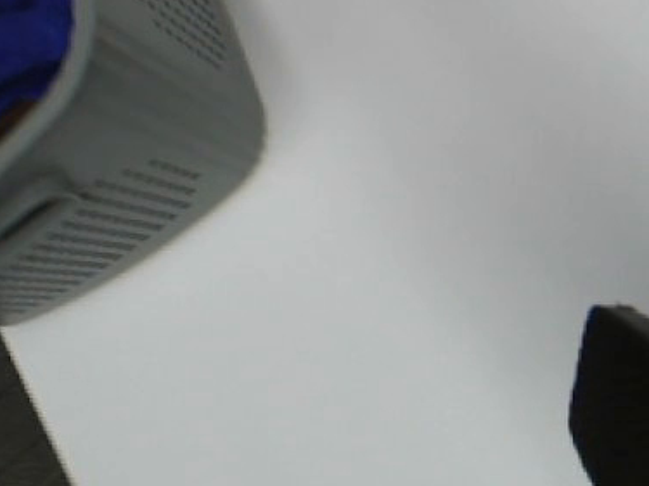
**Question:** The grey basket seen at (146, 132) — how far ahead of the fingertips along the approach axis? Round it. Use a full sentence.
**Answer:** Depth-wise, along the approach, the grey basket seen at (146, 132) lies in front of the fingers by 25 cm.

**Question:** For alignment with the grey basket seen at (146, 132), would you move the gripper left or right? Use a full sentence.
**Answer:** In this image, the grey basket seen at (146, 132) sits on the gripper's left.

